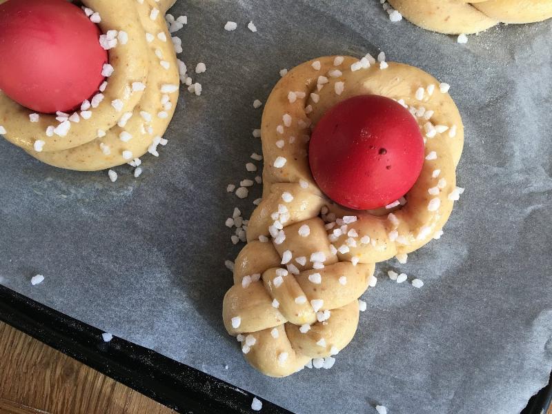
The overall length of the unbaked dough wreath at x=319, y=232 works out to 14 cm.
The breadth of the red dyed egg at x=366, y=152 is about 4 cm.
